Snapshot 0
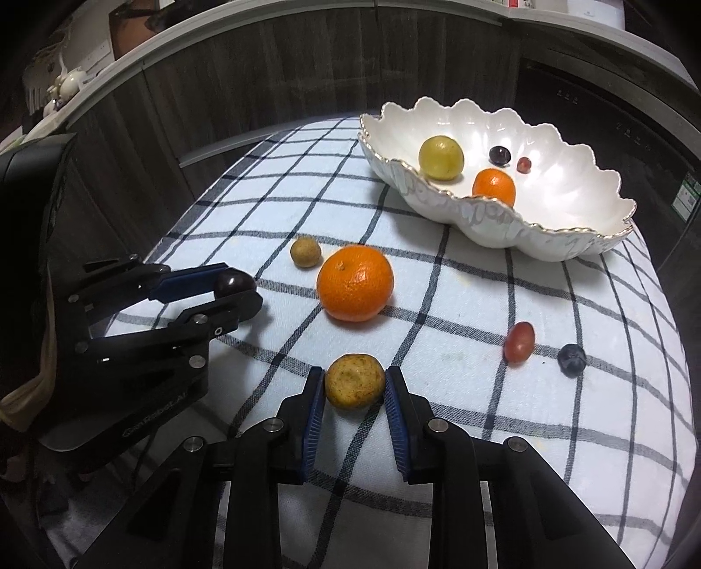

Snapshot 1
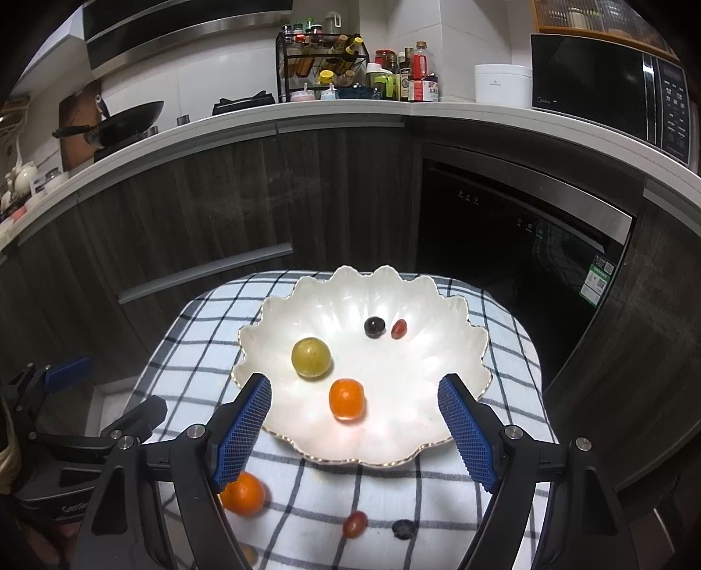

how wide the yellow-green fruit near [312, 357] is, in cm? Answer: 4.7
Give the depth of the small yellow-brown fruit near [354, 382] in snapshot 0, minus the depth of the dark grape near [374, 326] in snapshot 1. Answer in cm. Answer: -25.7
